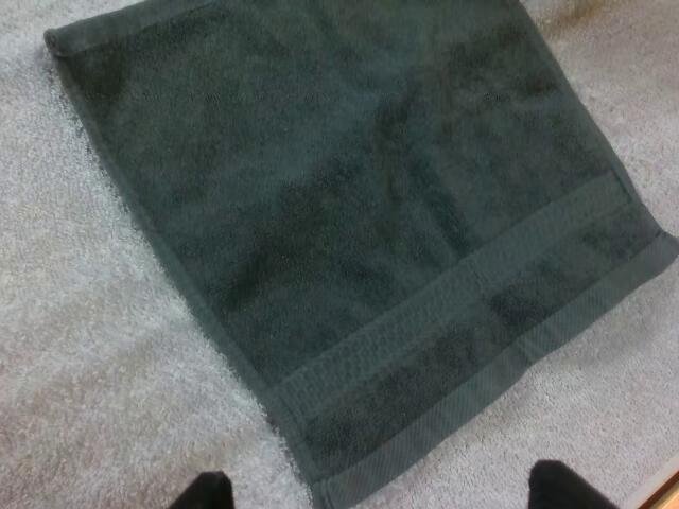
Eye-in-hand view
**Question:** Depth-wise, the surface at (98, 368) or the surface at (547, 187): which comes first?
**Answer:** surface at (98, 368)

**Question:** If you measured from the camera, how much farther would the surface at (568, 135) be than the surface at (319, 281) (centimetres)? Just the number.
**Answer:** 6.6

**Question:** Find out if the surface at (504, 422) is farther than 20 centimeters from the camera
True or false?
**Answer:** true

**Question:** More than 40 centimeters between the camera and the surface at (167, 384)? True or false?
**Answer:** false

**Question:** In this picture, how far from the camera is the surface at (397, 111) (centimetres)? Just the number.
**Answer:** 33.8

**Question:** Quick check: how far is the surface at (568, 135) from the surface at (547, 187) (centimetres)? Just the number.
**Answer:** 3.7

